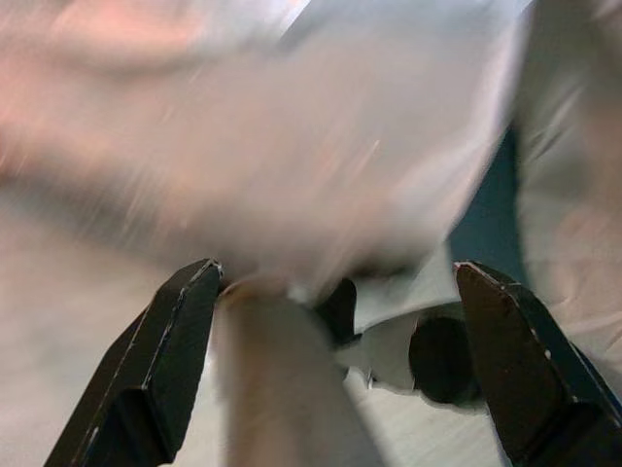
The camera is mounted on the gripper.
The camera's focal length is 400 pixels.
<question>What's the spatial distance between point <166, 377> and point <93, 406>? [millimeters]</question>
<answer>13 millimetres</answer>
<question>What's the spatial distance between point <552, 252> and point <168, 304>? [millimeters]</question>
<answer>539 millimetres</answer>
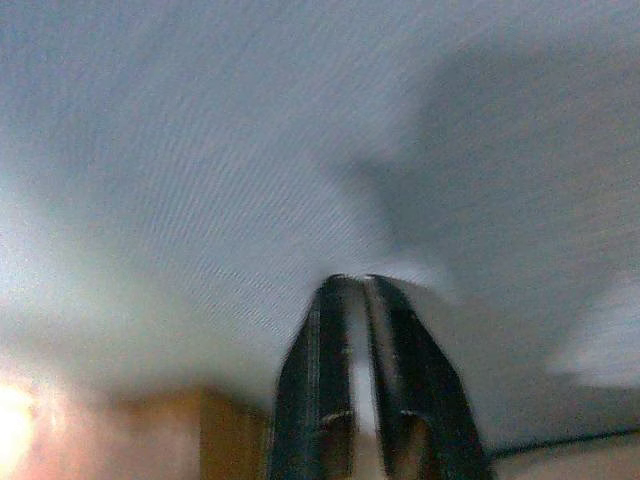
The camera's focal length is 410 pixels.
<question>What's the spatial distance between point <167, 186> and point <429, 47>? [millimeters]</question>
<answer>59 millimetres</answer>
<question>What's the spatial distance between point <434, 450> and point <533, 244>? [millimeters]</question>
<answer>49 millimetres</answer>
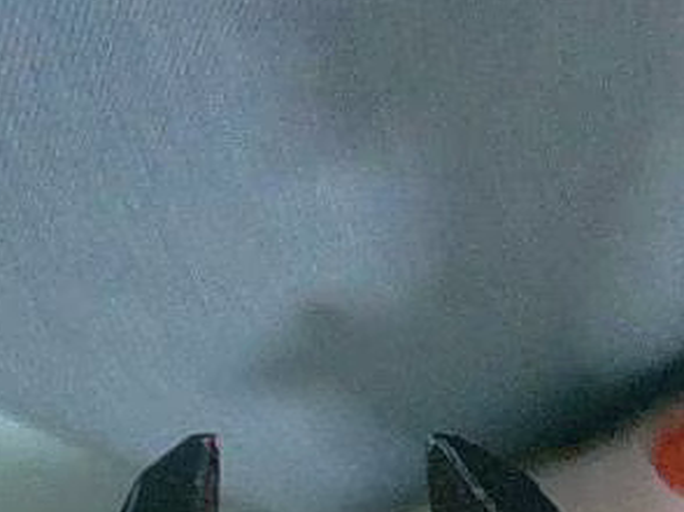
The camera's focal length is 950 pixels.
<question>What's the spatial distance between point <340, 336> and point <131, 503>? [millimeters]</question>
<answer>134 millimetres</answer>
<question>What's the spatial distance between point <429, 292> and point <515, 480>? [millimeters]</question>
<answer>121 millimetres</answer>
